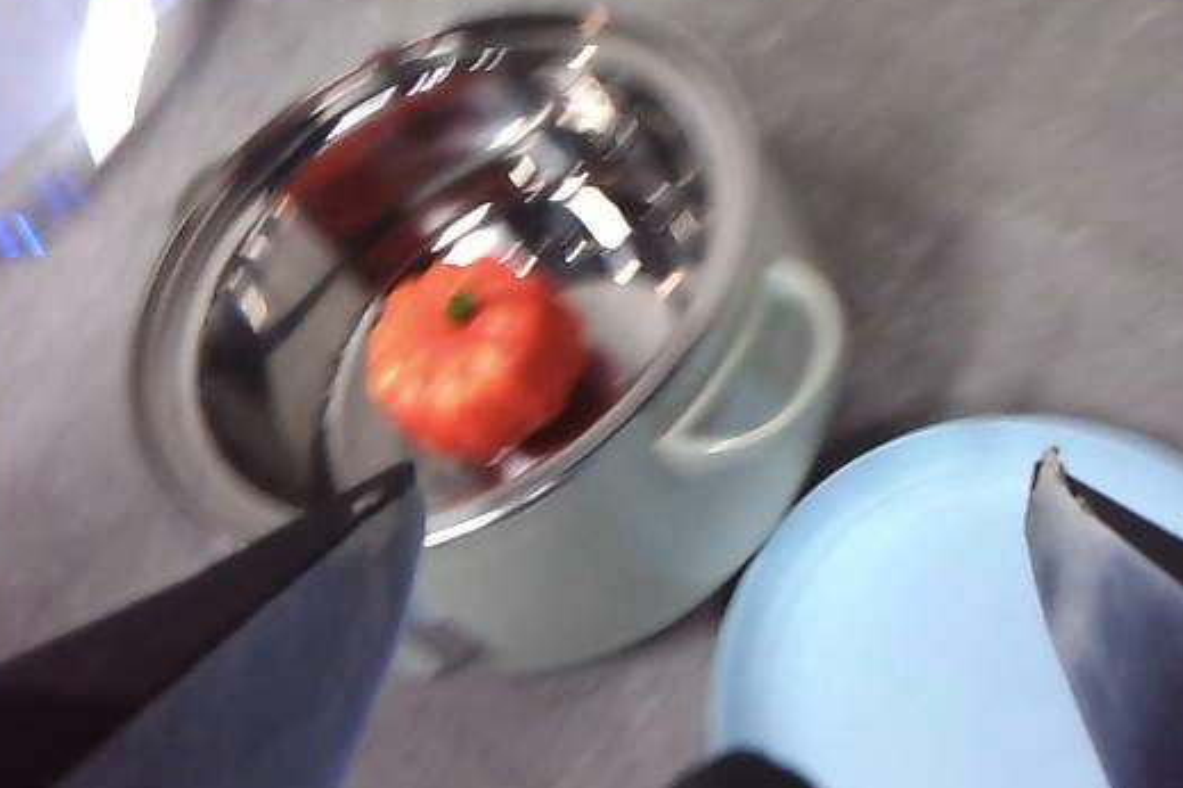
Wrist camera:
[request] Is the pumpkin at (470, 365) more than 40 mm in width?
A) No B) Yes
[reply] B
